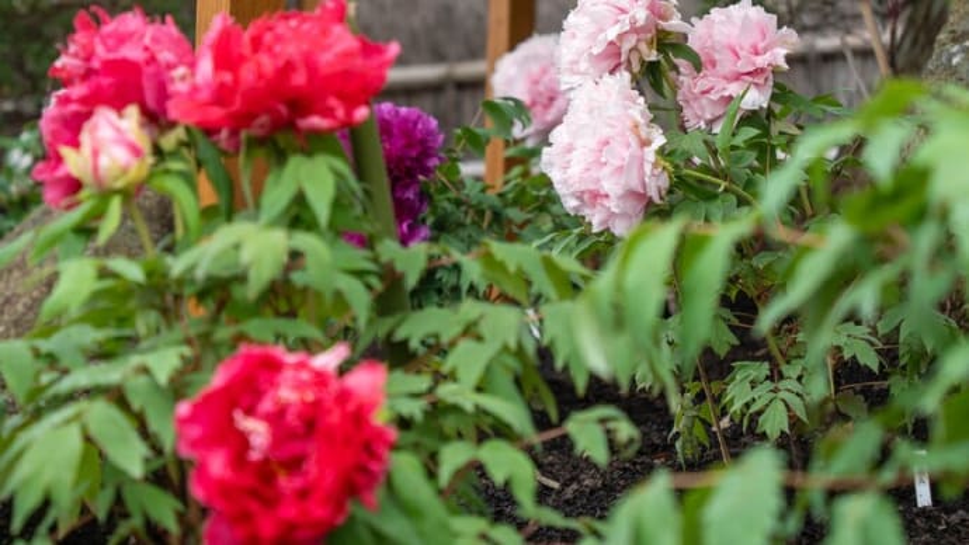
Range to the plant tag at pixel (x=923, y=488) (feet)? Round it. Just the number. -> 9
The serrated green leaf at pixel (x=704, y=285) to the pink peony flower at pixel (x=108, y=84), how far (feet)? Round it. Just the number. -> 2
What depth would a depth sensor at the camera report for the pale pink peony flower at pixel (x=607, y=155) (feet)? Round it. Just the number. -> 8
